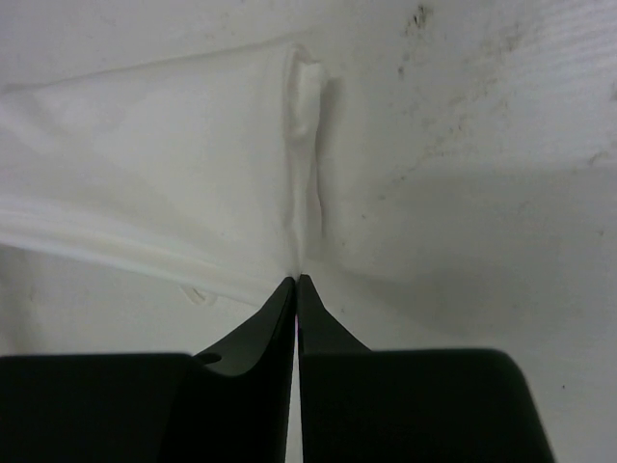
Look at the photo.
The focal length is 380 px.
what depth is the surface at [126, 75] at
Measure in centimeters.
around 22.9 cm

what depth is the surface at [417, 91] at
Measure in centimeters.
around 14.0 cm

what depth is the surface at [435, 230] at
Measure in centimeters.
around 14.8 cm

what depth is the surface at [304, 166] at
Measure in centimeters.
around 17.2 cm

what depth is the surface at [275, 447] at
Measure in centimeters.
around 7.2 cm

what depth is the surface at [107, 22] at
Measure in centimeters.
around 23.2 cm

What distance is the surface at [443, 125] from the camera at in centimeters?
around 13.8 cm

